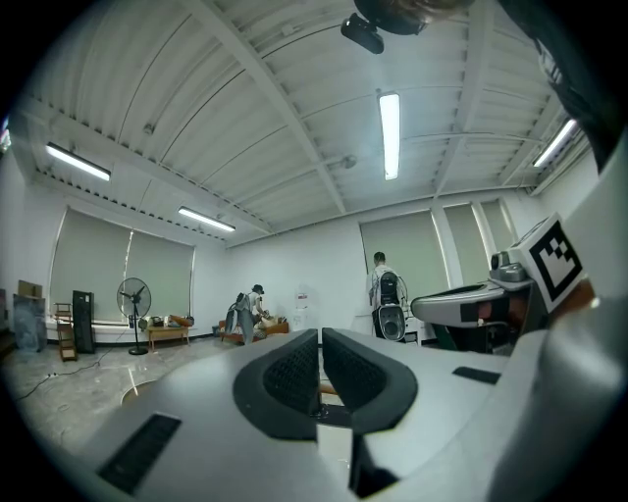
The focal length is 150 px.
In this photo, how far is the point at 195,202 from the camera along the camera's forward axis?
227.5 cm

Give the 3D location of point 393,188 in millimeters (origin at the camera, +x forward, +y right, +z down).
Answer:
(2461, 1476, -1191)

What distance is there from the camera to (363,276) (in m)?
2.74

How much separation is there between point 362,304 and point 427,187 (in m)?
2.58

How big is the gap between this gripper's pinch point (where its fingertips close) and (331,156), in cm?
211.5

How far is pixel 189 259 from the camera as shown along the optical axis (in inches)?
128.54

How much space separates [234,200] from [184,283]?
2628mm

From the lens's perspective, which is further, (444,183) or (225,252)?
(225,252)

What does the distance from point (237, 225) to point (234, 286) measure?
1.75m

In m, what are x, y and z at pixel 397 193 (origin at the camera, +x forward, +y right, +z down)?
(2.528, 1.592, -1.129)

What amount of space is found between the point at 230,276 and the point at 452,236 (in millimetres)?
5516

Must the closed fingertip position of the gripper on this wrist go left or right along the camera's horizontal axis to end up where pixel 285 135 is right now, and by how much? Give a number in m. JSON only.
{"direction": "left", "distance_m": 0.350}

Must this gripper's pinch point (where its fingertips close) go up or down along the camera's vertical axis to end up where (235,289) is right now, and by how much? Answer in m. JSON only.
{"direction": "down", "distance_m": 1.016}

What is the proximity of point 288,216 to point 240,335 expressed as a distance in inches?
112.94

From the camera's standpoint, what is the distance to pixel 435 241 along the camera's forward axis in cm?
239.7

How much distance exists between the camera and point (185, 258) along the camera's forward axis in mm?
3168

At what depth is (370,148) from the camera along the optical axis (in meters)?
1.63

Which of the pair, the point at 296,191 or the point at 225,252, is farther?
the point at 225,252

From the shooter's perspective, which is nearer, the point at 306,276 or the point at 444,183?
the point at 444,183

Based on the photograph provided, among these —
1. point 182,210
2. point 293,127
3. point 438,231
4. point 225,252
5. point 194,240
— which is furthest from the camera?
point 225,252

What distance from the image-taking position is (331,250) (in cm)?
307.6

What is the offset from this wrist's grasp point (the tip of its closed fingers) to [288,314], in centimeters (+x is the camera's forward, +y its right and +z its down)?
(300.6, -59.1, 133.4)

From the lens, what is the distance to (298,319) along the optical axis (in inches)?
105.22

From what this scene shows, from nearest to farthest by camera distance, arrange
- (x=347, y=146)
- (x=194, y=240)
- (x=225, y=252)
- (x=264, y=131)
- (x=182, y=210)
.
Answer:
(x=264, y=131), (x=347, y=146), (x=182, y=210), (x=194, y=240), (x=225, y=252)

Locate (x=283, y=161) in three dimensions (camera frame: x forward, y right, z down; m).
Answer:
(1.772, -0.429, -1.216)

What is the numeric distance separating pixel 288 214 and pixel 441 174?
301.3cm

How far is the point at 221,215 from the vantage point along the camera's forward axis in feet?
9.24
